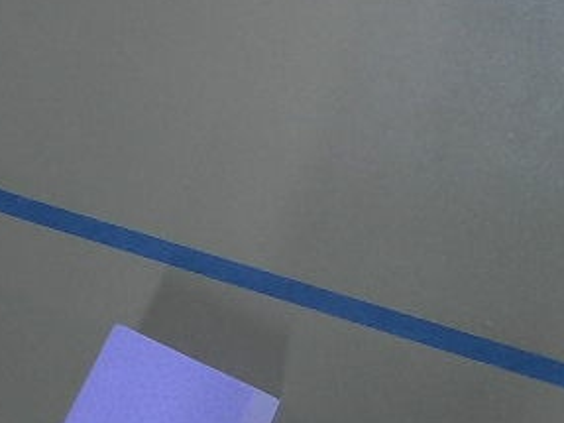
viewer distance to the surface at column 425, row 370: 39.0 centimeters
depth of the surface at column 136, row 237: 42.3 centimeters
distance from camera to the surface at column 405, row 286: 40.0 centimeters
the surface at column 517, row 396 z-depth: 38.2 centimeters
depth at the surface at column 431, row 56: 42.4 centimeters
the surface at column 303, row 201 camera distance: 41.6 centimeters
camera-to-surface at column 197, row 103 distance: 43.5 centimeters
